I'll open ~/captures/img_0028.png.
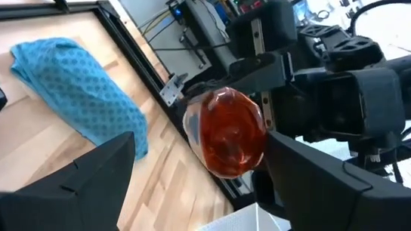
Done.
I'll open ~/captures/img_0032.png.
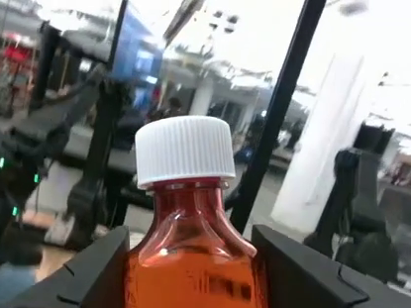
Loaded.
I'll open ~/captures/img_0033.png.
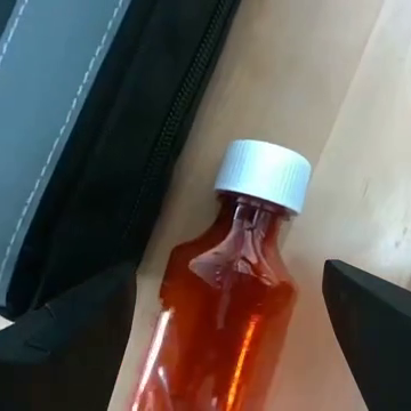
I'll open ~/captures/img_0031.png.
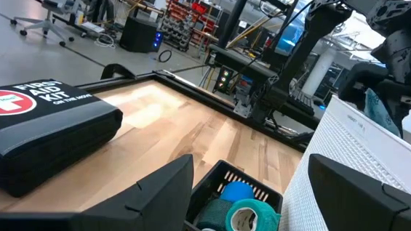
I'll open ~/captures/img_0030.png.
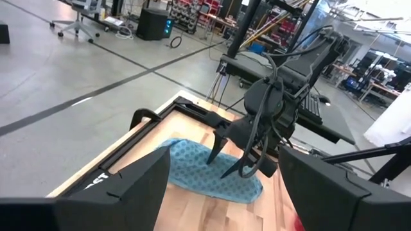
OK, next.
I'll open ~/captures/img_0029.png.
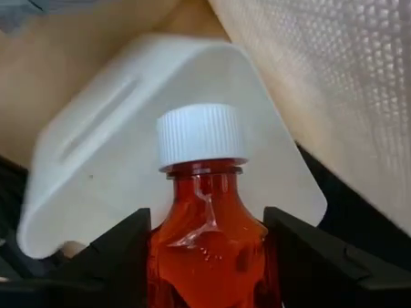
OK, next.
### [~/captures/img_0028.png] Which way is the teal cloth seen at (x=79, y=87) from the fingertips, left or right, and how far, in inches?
left 6.8

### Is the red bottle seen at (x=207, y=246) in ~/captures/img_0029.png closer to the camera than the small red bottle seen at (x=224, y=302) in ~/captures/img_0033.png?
Yes

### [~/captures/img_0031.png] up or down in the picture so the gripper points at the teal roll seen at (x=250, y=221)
down

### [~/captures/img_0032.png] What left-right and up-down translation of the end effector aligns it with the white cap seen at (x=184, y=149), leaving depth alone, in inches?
left 0.2 / up 1.3

